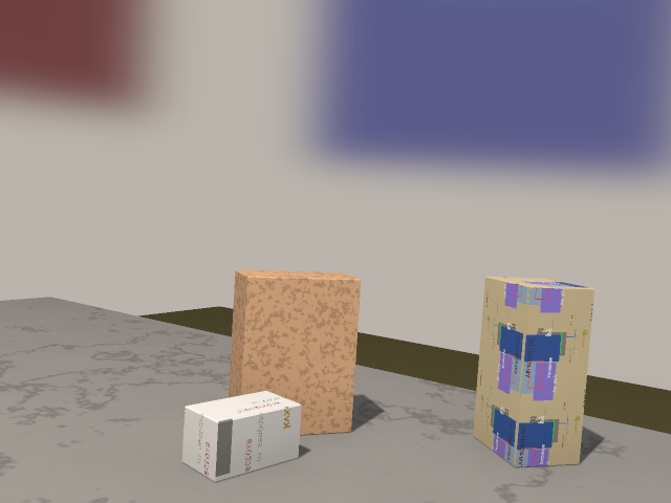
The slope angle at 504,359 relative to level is 90°.
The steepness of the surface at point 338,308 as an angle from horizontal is 90°.
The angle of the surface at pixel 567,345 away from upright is 0°.
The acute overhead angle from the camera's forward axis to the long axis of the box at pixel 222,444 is 46°.
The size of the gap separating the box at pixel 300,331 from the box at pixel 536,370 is 89 mm.
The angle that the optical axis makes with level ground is 3°.
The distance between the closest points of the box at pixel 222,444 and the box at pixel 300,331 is 6 mm.
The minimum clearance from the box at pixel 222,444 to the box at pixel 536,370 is 135 mm.
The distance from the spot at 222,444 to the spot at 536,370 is 200 mm.
